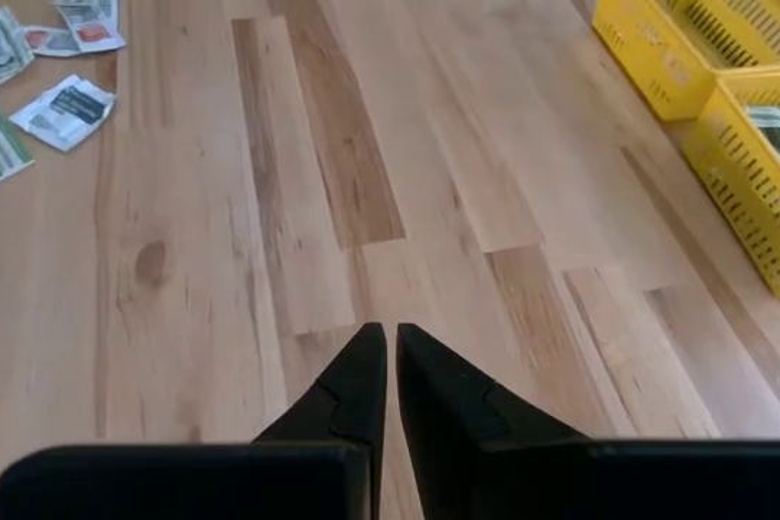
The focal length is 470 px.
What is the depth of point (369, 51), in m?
0.38
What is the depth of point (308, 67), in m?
0.36
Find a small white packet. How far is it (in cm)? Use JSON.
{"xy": [71, 109], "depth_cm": 31.8}
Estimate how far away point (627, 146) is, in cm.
34.3
